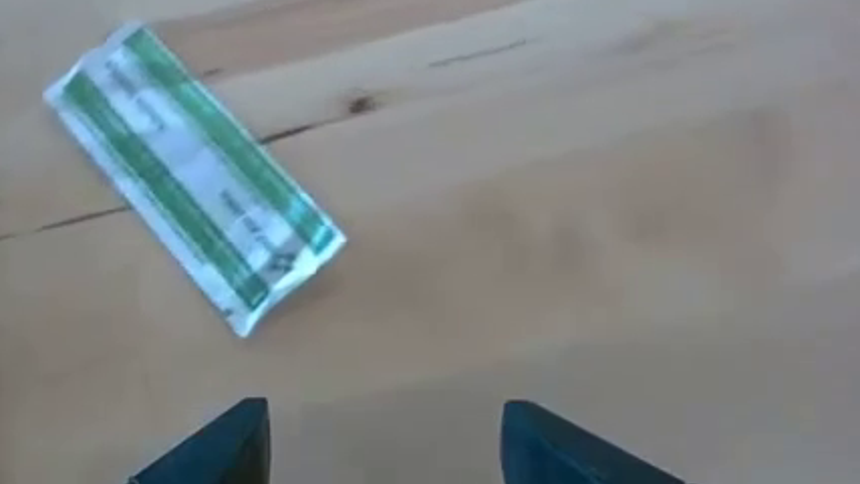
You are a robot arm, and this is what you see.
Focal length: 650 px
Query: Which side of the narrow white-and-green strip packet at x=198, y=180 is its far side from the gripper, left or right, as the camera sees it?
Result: left
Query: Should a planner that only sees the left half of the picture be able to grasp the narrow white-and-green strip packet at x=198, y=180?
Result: yes
